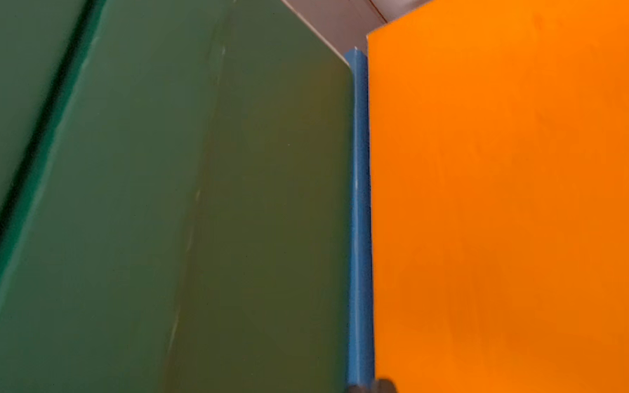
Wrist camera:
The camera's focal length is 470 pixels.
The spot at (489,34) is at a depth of 19 cm.
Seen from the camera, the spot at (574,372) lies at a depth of 14 cm.
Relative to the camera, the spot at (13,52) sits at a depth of 10 cm.
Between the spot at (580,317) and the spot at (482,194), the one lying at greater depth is the spot at (482,194).
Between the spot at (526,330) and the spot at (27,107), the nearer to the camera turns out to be the spot at (27,107).
